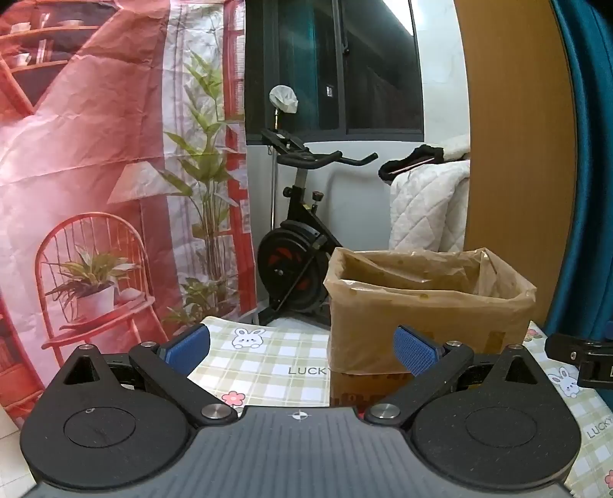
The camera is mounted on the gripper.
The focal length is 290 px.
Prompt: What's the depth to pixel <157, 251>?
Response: 32.6 in

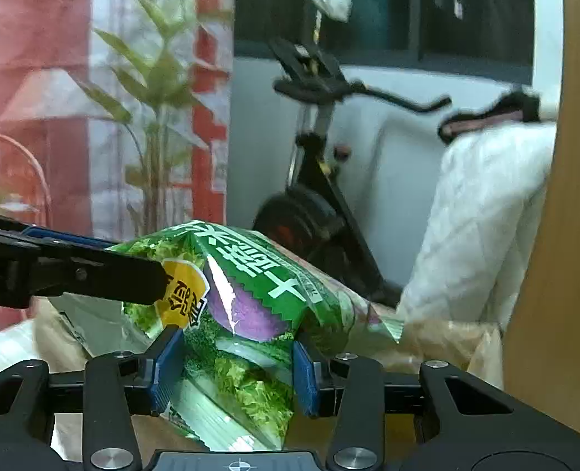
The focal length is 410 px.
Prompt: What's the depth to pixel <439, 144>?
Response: 47.5 in

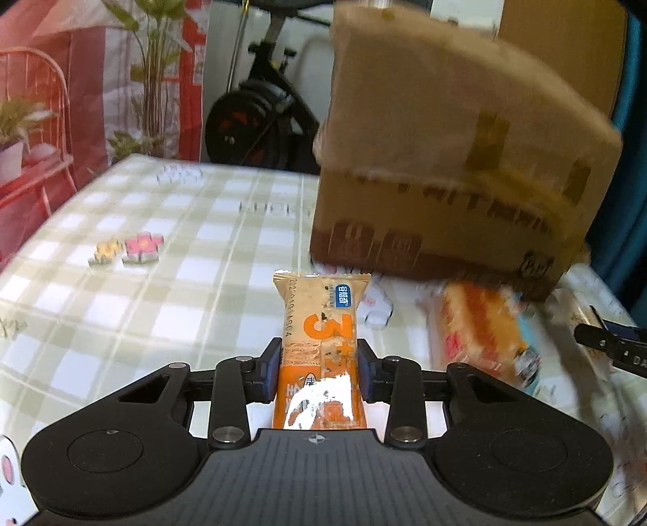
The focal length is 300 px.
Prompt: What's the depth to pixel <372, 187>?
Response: 8.6 in

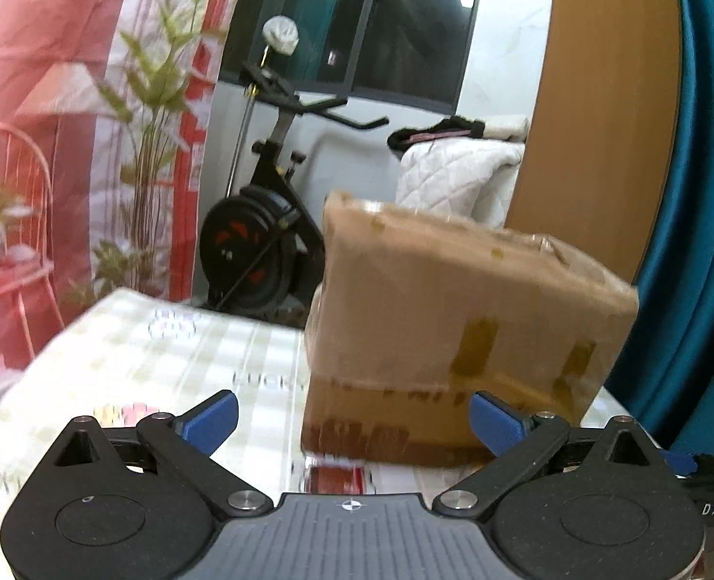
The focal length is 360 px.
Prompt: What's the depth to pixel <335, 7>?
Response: 46.7 in

